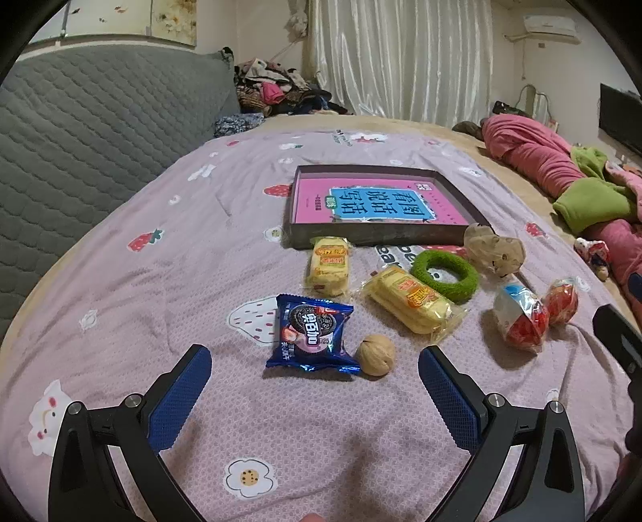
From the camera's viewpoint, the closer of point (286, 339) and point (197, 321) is point (286, 339).
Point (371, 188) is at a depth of 44.2 cm.
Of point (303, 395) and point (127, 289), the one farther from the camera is point (127, 289).
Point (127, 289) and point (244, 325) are 17.4 cm apart.
